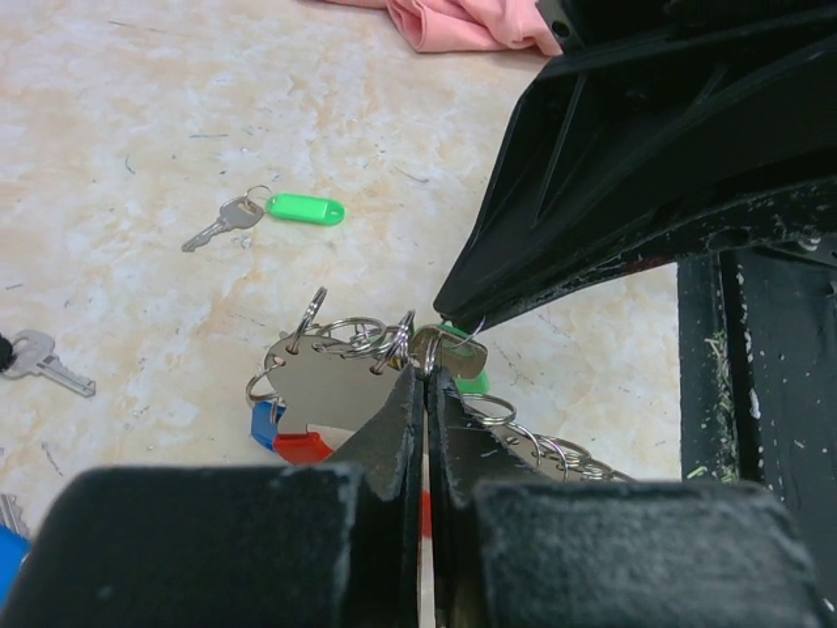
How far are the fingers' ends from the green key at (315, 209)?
The green key at (315, 209) is 20.2 cm away.
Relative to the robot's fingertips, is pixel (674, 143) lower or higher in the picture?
In the picture, pixel (674, 143) appears higher than the robot's fingertips.
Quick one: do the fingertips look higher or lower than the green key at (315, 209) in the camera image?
In the camera image, the fingertips appear lower than the green key at (315, 209).
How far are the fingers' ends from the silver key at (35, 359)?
The silver key at (35, 359) is 21.3 cm away.
